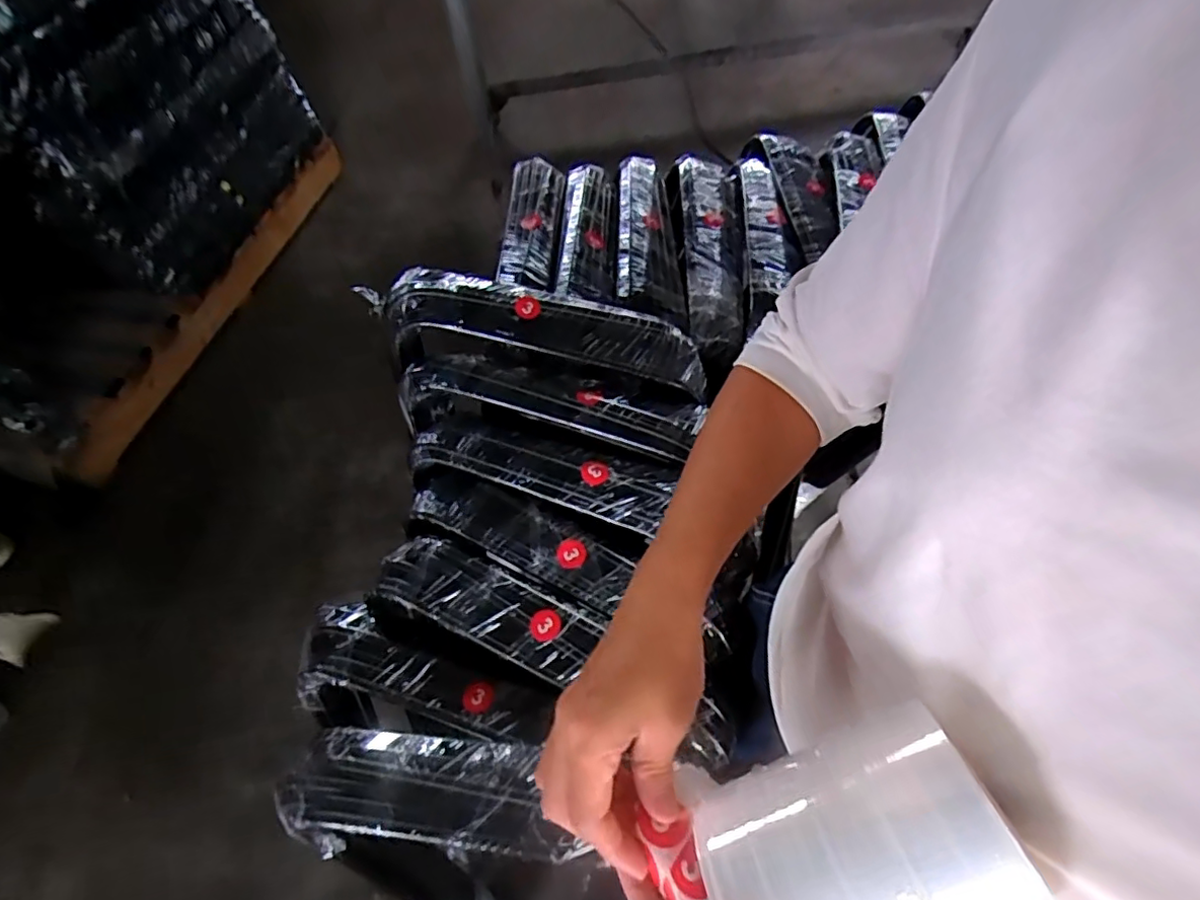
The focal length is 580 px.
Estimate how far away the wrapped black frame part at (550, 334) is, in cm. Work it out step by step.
Edge pixels: (371, 309), (698, 347)
Real size ≈ 33.3 cm
Apparent size = sqrt((698 - 371)^2 + (347 - 309)^2) = 329 px
Distance = focal length * real size / apparent size = 580 * 33.3 / 329 = 58.7 cm
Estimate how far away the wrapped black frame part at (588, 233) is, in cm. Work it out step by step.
Edge pixels: (594, 164), (583, 299)
Real size ≈ 16.2 cm
Apparent size = sqrt((594 - 583)^2 + (299 - 164)^2) = 135 px
Distance = focal length * real size / apparent size = 580 * 16.2 / 135 = 69.6 cm
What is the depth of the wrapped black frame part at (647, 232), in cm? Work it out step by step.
Edge pixels: (631, 156), (653, 315)
Real size ≈ 19.2 cm
Apparent size = sqrt((653 - 631)^2 + (315 - 156)^2) = 161 px
Distance = focal length * real size / apparent size = 580 * 19.2 / 161 = 69.2 cm
